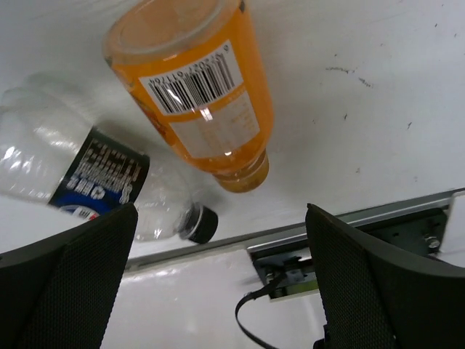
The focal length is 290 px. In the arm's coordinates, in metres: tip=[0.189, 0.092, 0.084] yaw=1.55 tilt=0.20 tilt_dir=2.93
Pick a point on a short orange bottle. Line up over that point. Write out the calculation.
Short orange bottle: at (184, 56)
Where the gripper would land: (220, 174)
Error right in the picture ≈ -0.012 m
Error up in the picture ≈ 0.078 m
Picture right, in the arm's axes = (cos(yaw), sin(yaw)) = (cos(1.55), sin(1.55)) = (0.021, 1.000)
Picture up, in the arm's axes = (-sin(yaw), cos(yaw)) = (-1.000, 0.021)
Move = error right × picture right + error up × picture up = -0.012 × (0.021, 1.000) + 0.078 × (-1.000, 0.021) = (-0.078, -0.010) m
Goal = tip + move = (0.189, 0.092) + (-0.078, -0.010) = (0.111, 0.082) m
Distance to move = √((-0.078)² + (-0.010)²) = 0.079 m
Lined up before moving (within 0.02 m)? 0.079 ≥ 0.02, so no
